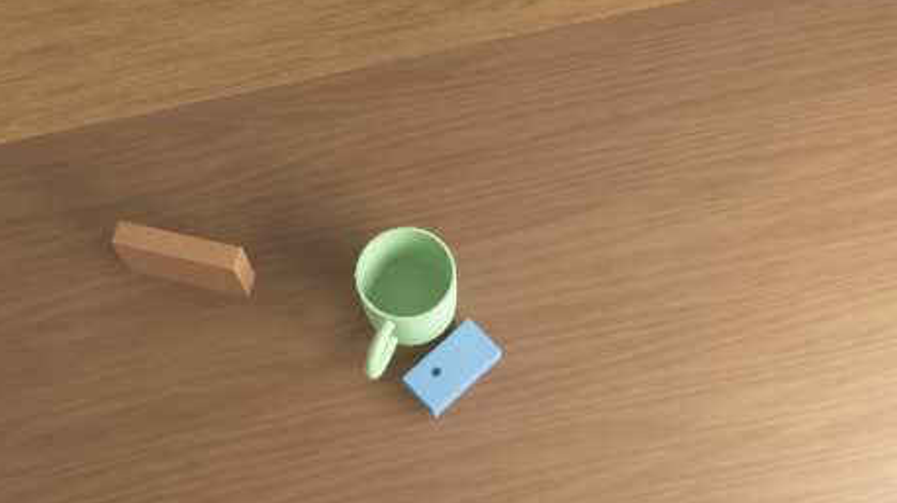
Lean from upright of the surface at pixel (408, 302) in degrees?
90
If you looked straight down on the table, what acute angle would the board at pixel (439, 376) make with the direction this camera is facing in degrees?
52
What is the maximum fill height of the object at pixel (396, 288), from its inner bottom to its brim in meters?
0.056
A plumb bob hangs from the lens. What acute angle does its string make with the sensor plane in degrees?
67
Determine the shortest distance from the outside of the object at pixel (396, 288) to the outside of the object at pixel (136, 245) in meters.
0.088
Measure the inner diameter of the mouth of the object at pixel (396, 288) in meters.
0.068
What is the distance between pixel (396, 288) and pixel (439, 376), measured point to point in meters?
0.082
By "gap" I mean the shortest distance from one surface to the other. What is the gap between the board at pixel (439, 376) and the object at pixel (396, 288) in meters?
0.009
